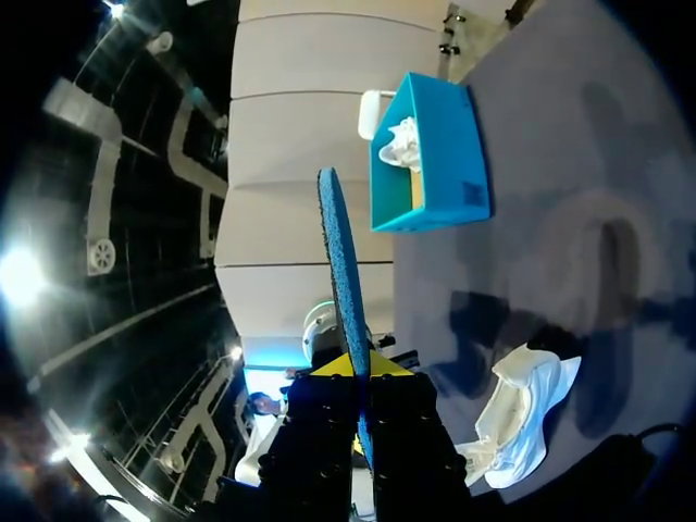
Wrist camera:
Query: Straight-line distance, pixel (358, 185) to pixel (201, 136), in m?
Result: 4.724 m
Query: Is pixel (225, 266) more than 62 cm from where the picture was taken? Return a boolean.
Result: true
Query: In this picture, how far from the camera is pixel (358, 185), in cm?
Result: 186.3 cm
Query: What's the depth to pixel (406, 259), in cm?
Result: 80.6 cm
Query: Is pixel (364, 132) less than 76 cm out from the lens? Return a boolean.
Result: false
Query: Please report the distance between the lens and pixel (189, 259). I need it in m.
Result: 3.959 m
